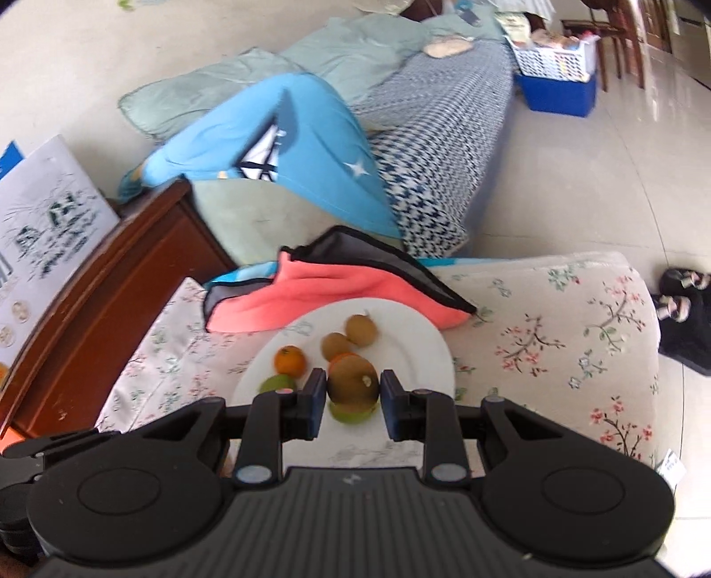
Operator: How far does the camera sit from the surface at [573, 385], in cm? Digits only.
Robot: 19
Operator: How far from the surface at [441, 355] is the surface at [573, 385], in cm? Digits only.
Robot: 11
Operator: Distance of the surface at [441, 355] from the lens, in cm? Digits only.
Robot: 24
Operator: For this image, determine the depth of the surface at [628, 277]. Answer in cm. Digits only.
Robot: 22
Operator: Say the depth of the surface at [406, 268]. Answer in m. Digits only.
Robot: 0.32
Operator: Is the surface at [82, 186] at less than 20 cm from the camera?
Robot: No
